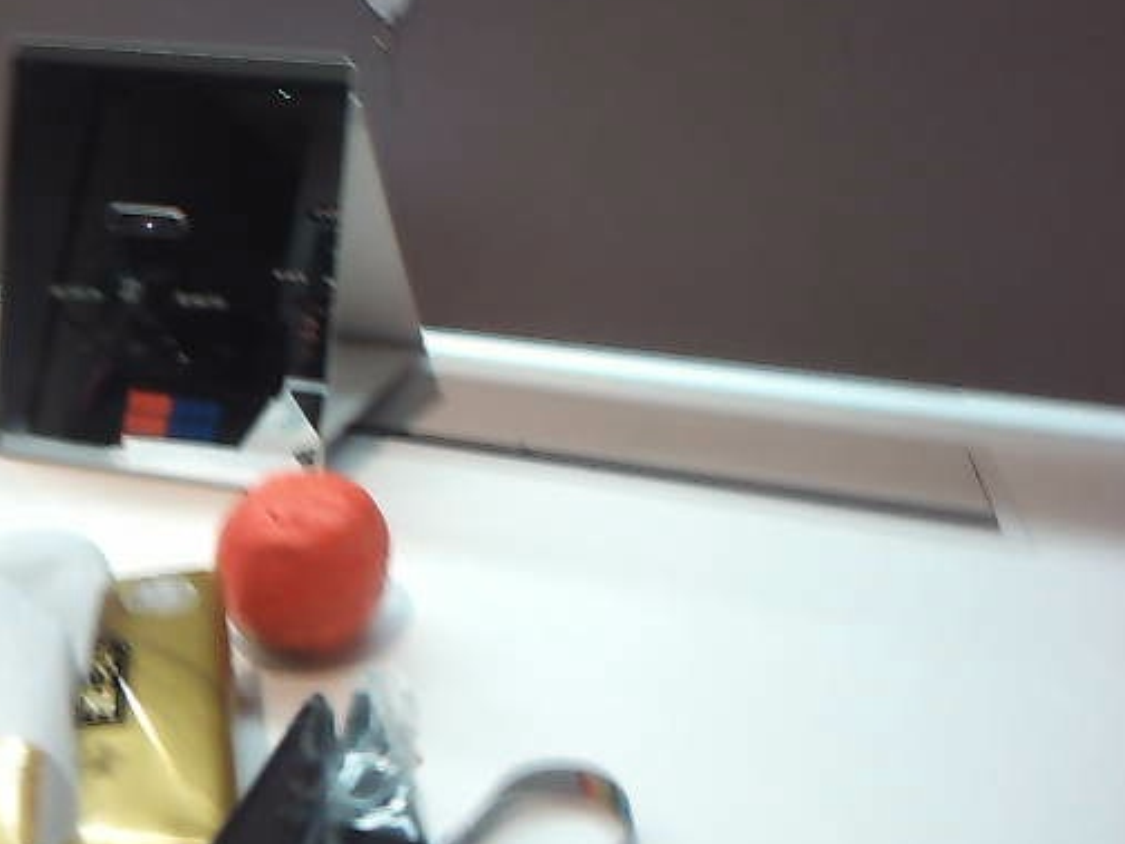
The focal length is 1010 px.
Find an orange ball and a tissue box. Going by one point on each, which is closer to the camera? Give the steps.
Orange ball: pixel (304, 543), depth ≈ 38.9 cm
Tissue box: pixel (155, 744), depth ≈ 29.0 cm
Depths: 29.0 < 38.9
Answer: tissue box
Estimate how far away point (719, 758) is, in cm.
37.3
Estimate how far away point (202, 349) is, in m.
0.55
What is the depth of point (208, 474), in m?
0.55
